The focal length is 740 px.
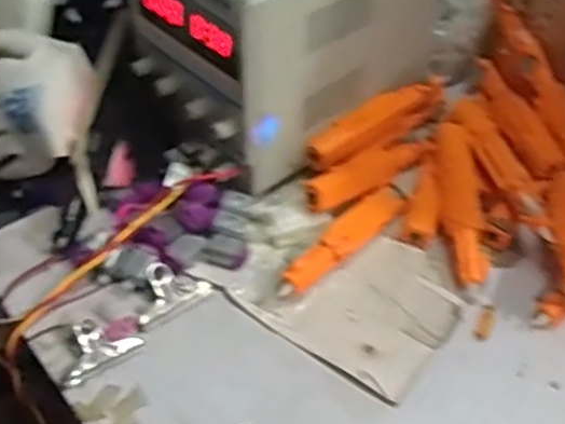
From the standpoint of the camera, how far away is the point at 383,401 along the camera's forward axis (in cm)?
45.8

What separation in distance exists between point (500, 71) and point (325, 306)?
243mm

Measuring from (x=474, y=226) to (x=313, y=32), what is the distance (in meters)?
0.17

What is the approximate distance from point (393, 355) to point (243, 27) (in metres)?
0.22

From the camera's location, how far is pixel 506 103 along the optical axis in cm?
59.1

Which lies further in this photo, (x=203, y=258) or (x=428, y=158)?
(x=428, y=158)

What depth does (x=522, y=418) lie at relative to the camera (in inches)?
18.12

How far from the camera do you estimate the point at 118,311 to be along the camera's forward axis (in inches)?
18.80

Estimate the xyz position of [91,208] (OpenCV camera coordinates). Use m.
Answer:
(-0.130, -0.001, 0.506)

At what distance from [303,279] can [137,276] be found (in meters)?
0.11

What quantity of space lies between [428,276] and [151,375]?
0.670ft

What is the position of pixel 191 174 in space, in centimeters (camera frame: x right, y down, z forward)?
(-6.4, -2.5, 52.9)

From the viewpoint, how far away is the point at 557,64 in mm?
581

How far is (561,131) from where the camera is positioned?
1.873 feet

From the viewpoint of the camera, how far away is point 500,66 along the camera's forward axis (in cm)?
60.4

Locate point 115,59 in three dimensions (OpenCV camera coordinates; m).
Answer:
(-0.121, -0.107, 0.555)

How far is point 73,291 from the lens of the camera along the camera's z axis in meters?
0.48

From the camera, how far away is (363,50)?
0.54 metres

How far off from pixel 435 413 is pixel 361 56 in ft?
0.82
